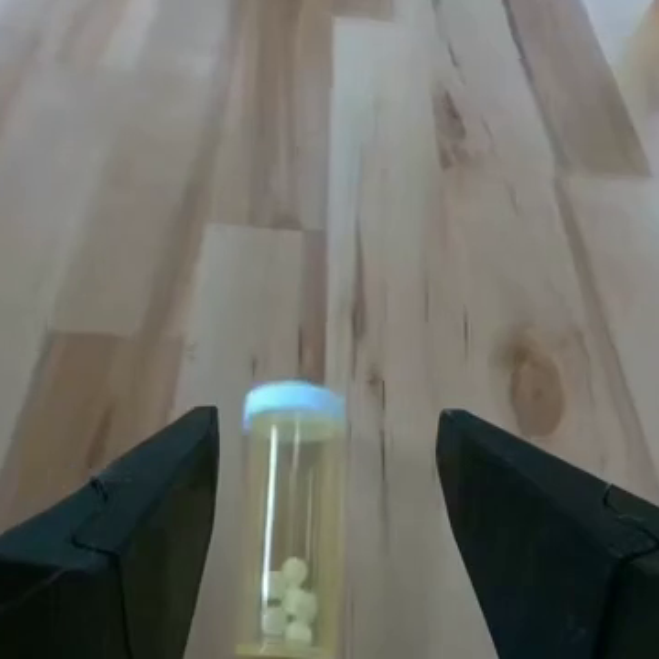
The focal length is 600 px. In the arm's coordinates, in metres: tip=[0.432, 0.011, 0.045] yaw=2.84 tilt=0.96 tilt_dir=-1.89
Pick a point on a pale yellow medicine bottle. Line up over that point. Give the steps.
Pale yellow medicine bottle: at (295, 412)
Where the gripper would land: (318, 529)
Offset right in the image ≈ -0.007 m
Offset up in the image ≈ 0.022 m
Image right, in the arm's axes = (cos(yaw), sin(yaw)) = (cos(2.84), sin(2.84)) = (-0.955, 0.297)
Image up, in the arm's axes = (-sin(yaw), cos(yaw)) = (-0.297, -0.955)
Move = offset right × image right + offset up × image up = -0.007 × (-0.955, 0.297) + 0.022 × (-0.297, -0.955) = (0.000, -0.023) m
Goal = tip + move = (0.432, 0.011) + (0.000, -0.023) = (0.432, -0.012) m
Distance to move = √(0.000² + (-0.023)²) = 0.023 m
Lined up before the move (within 0.02 m)? 0.023 ≥ 0.02, so no
